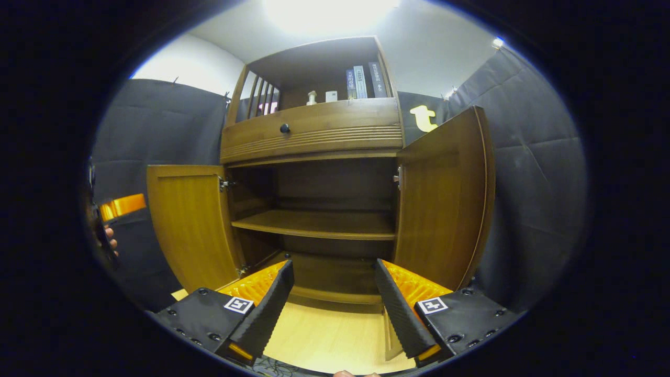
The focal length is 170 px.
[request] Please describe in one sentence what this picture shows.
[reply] A fisheye view from a gripper with black and orange fingers shows a brown wooden piece of furniture against dark drapes, with its lower doors standing open and its shelves exposed.
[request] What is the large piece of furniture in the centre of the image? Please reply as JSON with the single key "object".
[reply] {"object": "wooden cabinet"}
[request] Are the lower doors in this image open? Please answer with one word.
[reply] Yes
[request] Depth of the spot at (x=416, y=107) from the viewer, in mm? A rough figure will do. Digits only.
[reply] 1027
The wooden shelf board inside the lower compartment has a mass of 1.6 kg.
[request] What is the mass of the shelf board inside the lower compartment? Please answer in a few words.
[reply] 1.6 kg
